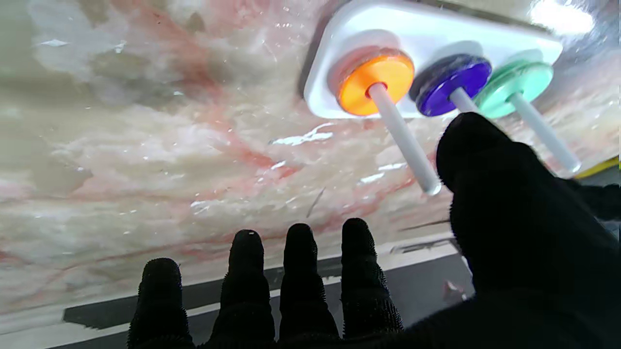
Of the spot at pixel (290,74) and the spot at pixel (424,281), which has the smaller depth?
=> It's the spot at pixel (290,74).
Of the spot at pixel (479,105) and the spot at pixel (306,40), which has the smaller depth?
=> It's the spot at pixel (306,40).
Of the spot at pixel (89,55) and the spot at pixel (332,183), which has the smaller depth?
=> It's the spot at pixel (89,55).
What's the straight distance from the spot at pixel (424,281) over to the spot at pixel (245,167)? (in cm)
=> Somewhere around 57.8cm.
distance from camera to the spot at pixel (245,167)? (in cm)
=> Roughly 25.2cm from the viewpoint.
